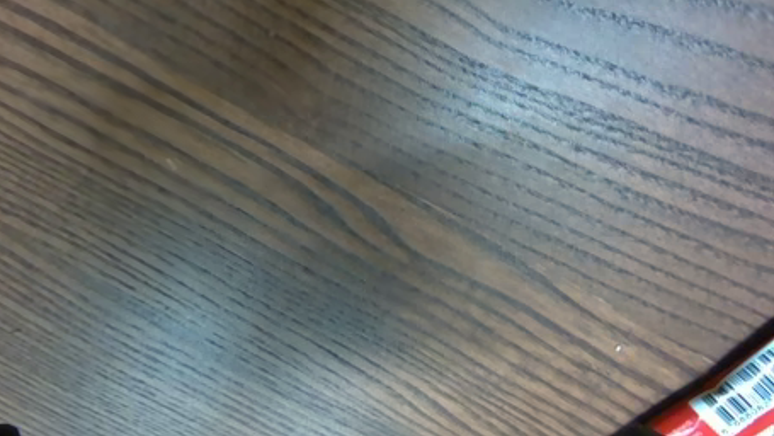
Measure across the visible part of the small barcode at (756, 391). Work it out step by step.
True size ≈ 1.4 cm
Edges: (740, 368), (769, 408)
Apparent size = √((769 − 740)² + (408 − 368)²) = 49 px
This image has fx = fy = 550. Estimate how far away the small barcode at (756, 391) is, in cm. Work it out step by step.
Depth = focal length × true size / apparent size = 550 × 1.4 / 49 = 15.7 cm
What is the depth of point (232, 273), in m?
0.174
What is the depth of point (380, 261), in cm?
16.9
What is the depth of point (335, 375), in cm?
18.4
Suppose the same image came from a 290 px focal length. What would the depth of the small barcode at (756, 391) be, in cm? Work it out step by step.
Depth = focal length × true size / apparent size = 290 × 1.4 / 49 = 8.3 cm
